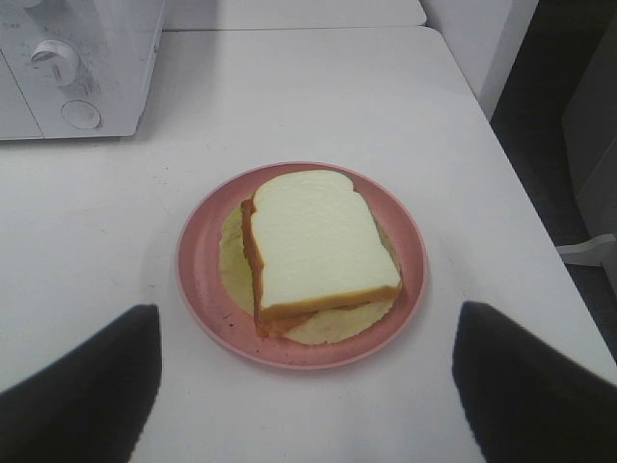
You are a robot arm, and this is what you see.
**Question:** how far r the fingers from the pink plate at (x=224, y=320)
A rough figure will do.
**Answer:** Approx. 27 centimetres

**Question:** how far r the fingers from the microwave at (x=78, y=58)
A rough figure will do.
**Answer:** Approx. 41 centimetres

